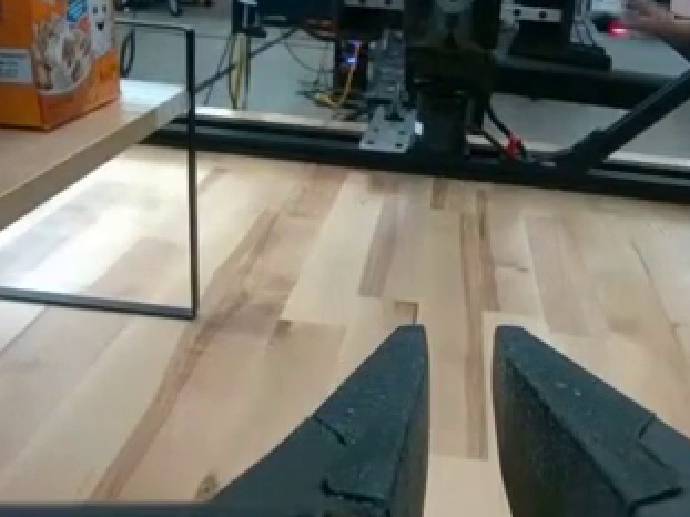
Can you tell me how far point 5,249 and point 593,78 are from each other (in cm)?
87.0

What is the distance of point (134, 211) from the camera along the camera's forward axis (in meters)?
0.613

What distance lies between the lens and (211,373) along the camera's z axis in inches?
16.25

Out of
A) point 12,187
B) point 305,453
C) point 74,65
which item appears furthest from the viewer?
point 74,65

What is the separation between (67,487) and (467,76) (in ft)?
1.746

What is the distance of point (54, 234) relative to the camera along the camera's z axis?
563mm

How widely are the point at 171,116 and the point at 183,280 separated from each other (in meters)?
0.157

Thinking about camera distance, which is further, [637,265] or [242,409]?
[637,265]

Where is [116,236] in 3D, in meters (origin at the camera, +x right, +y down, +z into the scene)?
(-0.174, -0.018, 0.566)

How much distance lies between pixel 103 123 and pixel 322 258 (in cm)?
25.3

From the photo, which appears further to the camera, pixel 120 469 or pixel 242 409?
pixel 242 409

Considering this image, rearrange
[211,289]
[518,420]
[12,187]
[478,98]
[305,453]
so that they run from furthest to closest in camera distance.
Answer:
[478,98] > [211,289] > [12,187] > [518,420] > [305,453]

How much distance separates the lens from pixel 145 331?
0.448 m

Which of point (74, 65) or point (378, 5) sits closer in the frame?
point (74, 65)

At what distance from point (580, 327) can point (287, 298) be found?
20.0cm

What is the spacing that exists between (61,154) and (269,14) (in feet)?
3.249

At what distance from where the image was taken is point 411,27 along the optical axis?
0.551 metres

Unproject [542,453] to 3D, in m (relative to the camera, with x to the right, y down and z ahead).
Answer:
(0.022, 0.022, 0.081)

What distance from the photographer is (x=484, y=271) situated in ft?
1.811

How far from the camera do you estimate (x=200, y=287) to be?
0.504 meters

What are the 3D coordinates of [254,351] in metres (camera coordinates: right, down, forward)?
(-0.053, 0.055, 0.436)

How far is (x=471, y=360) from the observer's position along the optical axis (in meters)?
0.437

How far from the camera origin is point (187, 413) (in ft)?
1.244
